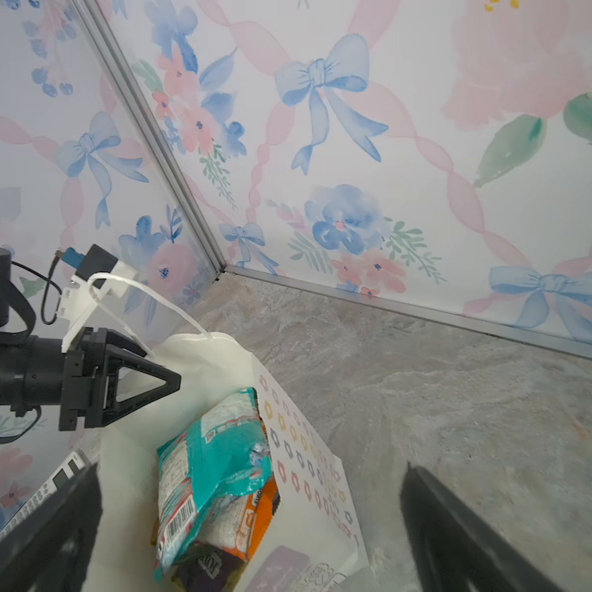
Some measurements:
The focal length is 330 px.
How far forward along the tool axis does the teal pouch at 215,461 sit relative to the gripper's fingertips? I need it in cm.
15

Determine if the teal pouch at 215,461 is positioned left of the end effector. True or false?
true

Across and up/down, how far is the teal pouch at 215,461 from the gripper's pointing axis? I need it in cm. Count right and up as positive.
-4, -18

